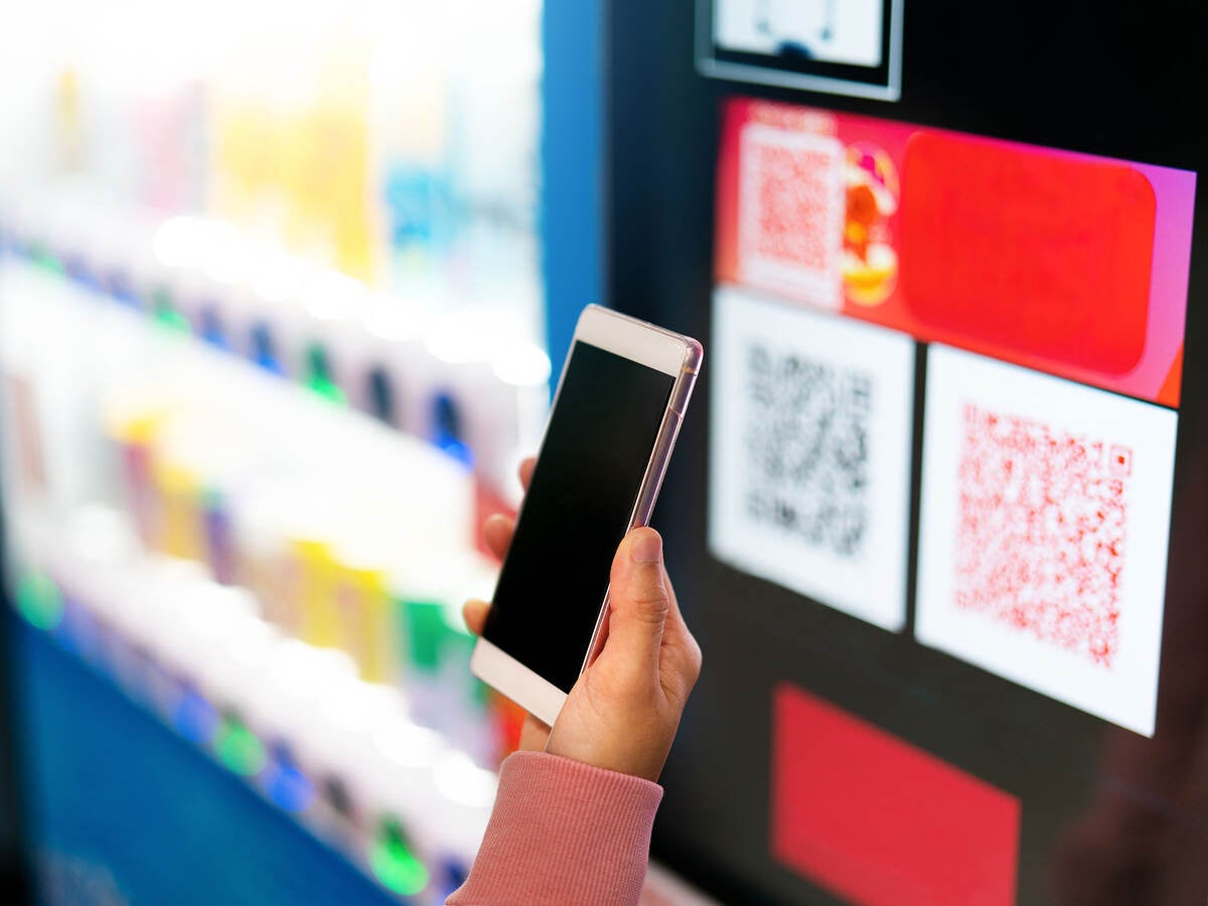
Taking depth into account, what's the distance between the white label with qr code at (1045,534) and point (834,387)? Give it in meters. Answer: 0.117
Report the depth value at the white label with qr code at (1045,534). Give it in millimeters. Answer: 787
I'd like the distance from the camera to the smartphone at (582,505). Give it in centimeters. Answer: 81.1
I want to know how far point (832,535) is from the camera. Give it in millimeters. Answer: 878
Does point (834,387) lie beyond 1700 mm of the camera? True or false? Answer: False.
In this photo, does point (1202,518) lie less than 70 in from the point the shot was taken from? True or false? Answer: True.
